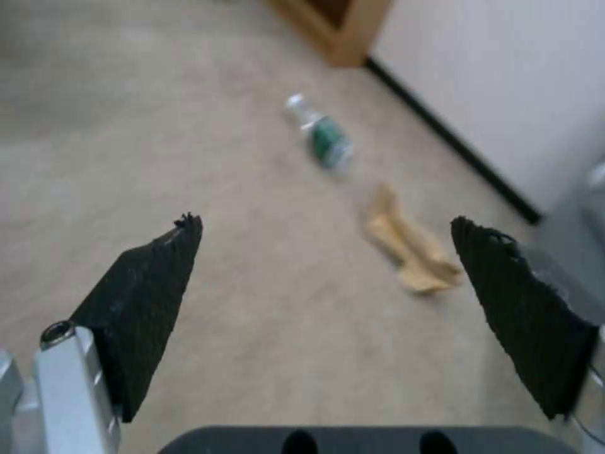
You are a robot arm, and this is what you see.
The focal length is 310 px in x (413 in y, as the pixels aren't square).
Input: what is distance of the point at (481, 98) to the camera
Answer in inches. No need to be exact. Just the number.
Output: 44
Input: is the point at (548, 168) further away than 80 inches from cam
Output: No
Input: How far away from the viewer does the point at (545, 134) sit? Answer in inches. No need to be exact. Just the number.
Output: 41
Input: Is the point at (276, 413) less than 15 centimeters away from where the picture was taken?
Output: No
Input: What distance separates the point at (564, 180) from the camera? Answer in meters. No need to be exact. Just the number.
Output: 1.05
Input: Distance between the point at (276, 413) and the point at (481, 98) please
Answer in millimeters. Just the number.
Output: 1186
